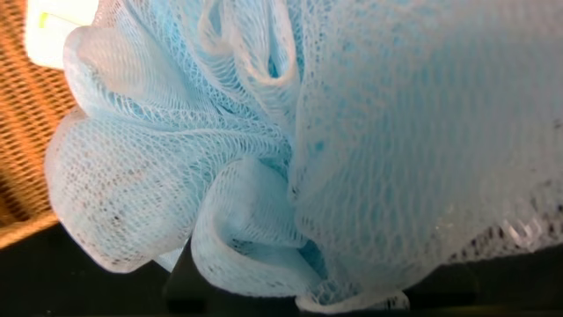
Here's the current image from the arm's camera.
[request] Can you tell how far the spot at (69, 242) is from the camera? (Unit: centimetres)
[reply] 27.2 cm
[request] Depth order question: does the spot at (41, 203) come after the spot at (26, 21) going away from the camera?
[reply] yes
[request] Quick check: how far is the spot at (84, 273) from the spot at (29, 271)? (Unit: centimetres)
[reply] 5.0 cm
[request] Please report the distance between the lens and the spot at (84, 273). (Unit: centimetres)
[reply] 27.6 cm
[request] Tell me the distance from the viewpoint to the spot at (64, 248). (Unit: centimetres)
[reply] 27.2 cm
[request] The spot at (29, 271) — depth? (Unit: centimetres)
[reply] 27.1 cm
[request] The spot at (64, 248) to the spot at (69, 242), how far? (Unit: centimetres)
[reply] 0.8 cm
[request] Estimate the distance between the camera and the spot at (21, 177). (Unit: centimetres)
[reply] 25.9 cm
